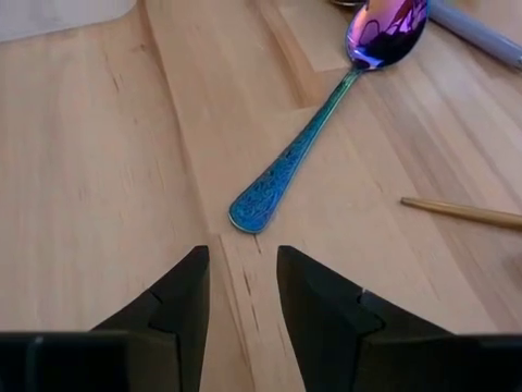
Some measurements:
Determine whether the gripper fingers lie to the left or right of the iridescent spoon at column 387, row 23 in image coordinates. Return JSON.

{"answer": "left"}

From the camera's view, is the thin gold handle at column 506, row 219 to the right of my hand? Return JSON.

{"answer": true}

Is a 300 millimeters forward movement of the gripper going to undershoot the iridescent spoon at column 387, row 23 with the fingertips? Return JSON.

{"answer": false}

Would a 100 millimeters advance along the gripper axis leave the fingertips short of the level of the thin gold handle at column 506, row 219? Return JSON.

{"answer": false}

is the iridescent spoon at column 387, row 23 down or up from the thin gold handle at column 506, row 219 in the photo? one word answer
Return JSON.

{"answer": "up"}

